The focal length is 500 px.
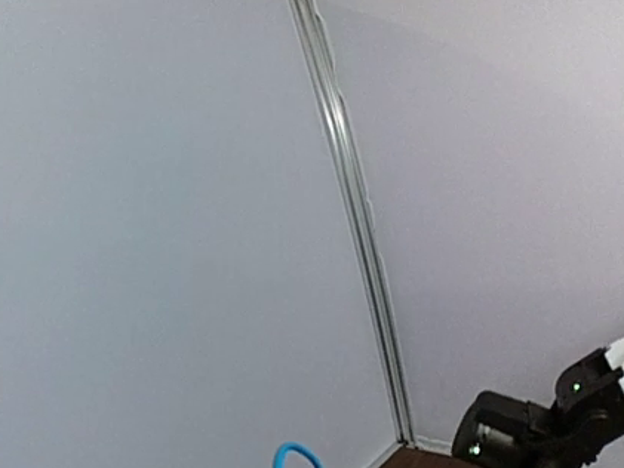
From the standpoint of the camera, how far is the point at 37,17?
1.820 feet

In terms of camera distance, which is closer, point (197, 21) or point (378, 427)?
point (197, 21)

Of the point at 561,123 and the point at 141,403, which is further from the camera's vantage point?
the point at 561,123

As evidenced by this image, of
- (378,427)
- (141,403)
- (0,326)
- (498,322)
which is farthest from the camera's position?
(378,427)

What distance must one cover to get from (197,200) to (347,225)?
329 millimetres

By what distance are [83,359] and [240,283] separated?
10.71 inches

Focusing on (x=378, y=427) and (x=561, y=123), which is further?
(x=378, y=427)

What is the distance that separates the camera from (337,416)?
2.880 feet

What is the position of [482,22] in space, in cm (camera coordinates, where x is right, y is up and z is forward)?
(26.7, 33.3, 70.9)

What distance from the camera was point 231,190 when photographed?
2.500 ft

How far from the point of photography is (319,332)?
0.867 m

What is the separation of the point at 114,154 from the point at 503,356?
0.707m

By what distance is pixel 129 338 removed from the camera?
0.615 m

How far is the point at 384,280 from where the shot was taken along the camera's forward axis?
96.3 centimetres

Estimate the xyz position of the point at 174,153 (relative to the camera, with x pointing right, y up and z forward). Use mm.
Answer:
(-196, 118, 694)

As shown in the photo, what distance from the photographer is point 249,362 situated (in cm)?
75.2

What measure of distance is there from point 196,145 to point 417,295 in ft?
1.596

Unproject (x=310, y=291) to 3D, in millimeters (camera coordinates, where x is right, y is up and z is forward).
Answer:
(-3, -99, 859)

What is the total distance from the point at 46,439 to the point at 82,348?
0.125 m

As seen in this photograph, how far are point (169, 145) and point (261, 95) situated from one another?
0.209 m

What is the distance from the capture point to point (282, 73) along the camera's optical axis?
2.838ft

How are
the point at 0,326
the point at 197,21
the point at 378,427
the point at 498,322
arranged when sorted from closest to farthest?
the point at 0,326, the point at 197,21, the point at 498,322, the point at 378,427

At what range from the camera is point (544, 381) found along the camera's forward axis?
77.1 centimetres
